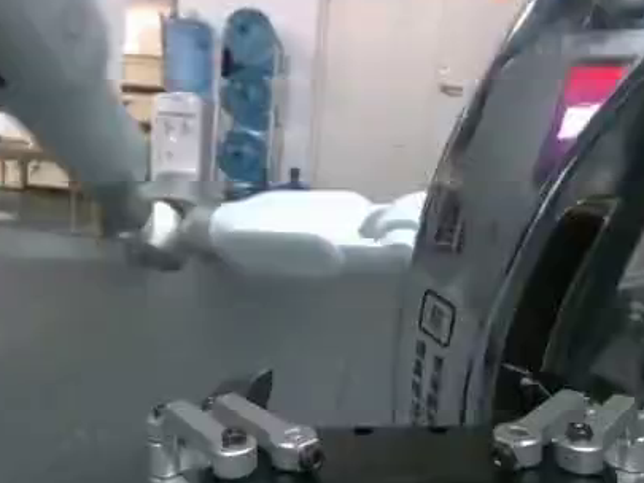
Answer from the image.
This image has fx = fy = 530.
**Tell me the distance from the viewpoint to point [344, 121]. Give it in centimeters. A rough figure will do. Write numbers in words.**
Four hundred centimetres.

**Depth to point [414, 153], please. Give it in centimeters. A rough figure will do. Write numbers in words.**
Four hundred one centimetres.

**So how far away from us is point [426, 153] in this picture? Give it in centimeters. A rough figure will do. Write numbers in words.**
Four hundred one centimetres.

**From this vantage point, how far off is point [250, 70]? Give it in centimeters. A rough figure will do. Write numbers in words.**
Three hundred seventy-four centimetres.

